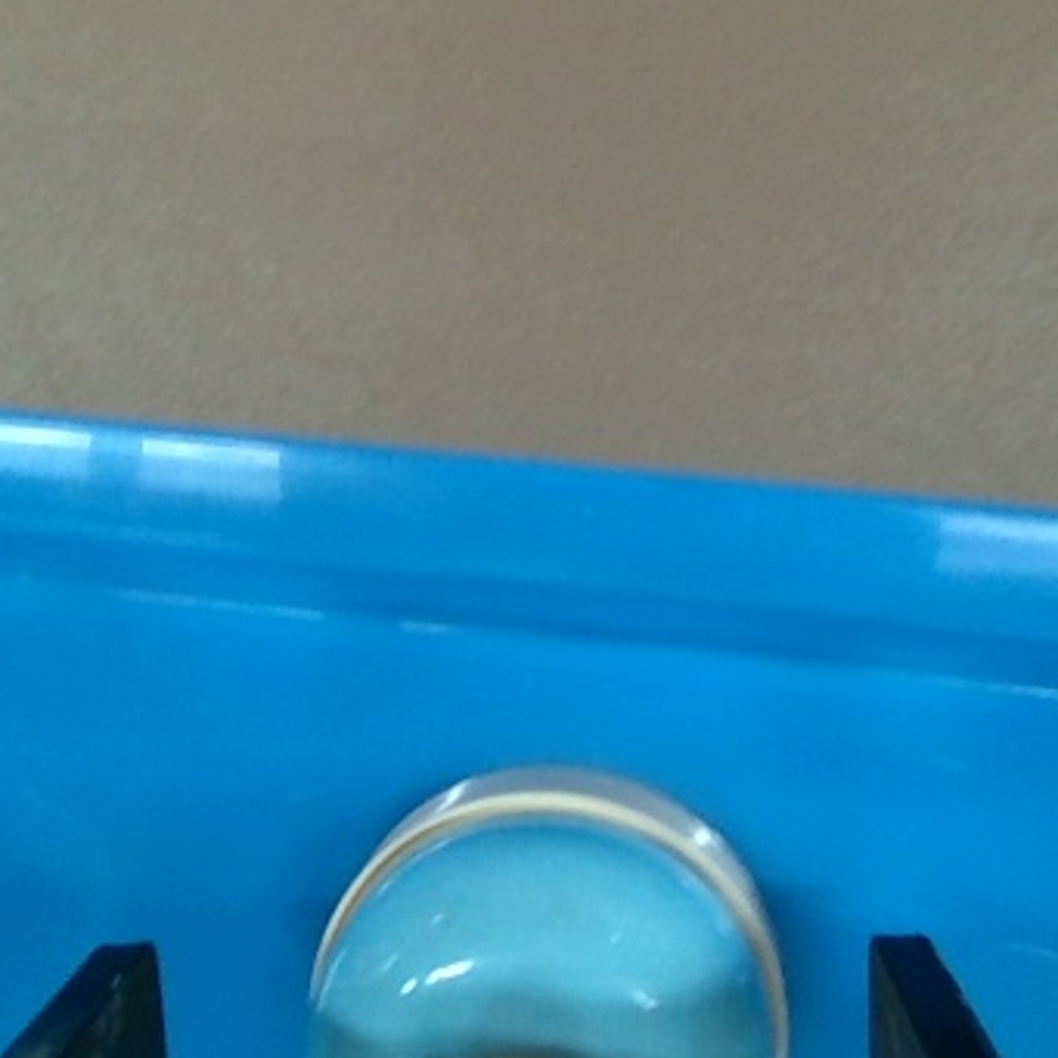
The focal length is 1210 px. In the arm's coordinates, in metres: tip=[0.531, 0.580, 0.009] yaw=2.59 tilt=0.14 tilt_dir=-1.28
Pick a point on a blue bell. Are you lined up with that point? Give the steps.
Blue bell: at (550, 1047)
Going straight down, the gripper lands at: (515, 960)
Error right in the picture ≈ 0.008 m
Error up in the picture ≈ 0.000 m
Picture right, in the arm's axes = (cos(yaw), sin(yaw)) = (cos(2.59), sin(2.59)) = (-0.852, 0.524)
Picture up, in the arm's axes = (-sin(yaw), cos(yaw)) = (-0.524, -0.852)
Move = error right × picture right + error up × picture up = 0.008 × (-0.852, 0.524) + 0.000 × (-0.524, -0.852) = (-0.007, 0.004) m
Goal = tip + move = (0.531, 0.580) + (-0.007, 0.004) = (0.524, 0.584) m
Length of the move = √((-0.007)² + 0.004²) = 0.008 m
Lined up (within 0.02 m)? 0.008 < 0.02, so yes
